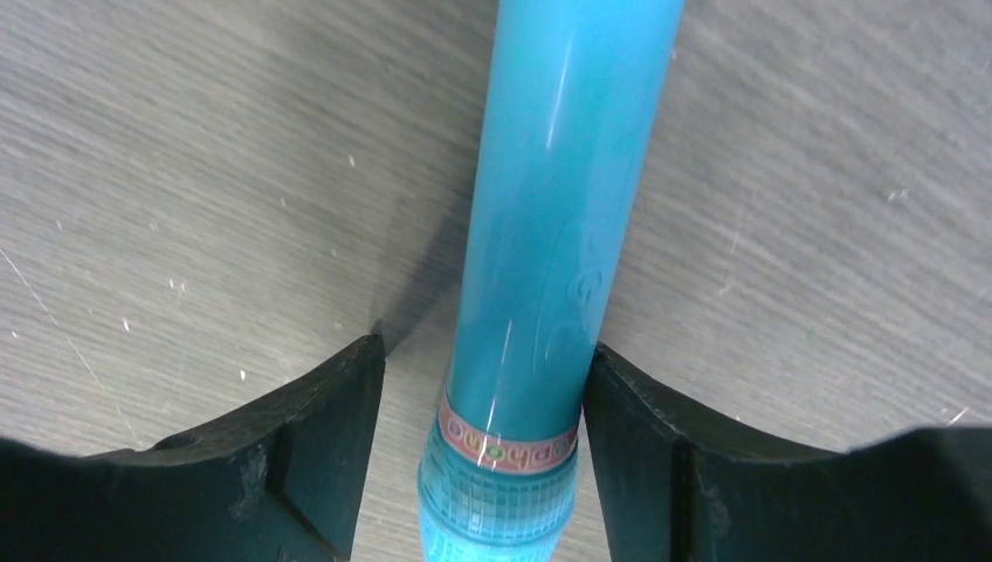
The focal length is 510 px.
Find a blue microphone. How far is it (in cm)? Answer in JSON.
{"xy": [550, 234], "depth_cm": 10.3}
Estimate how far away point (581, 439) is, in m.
0.170
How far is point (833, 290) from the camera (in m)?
0.144
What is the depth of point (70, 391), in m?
0.157
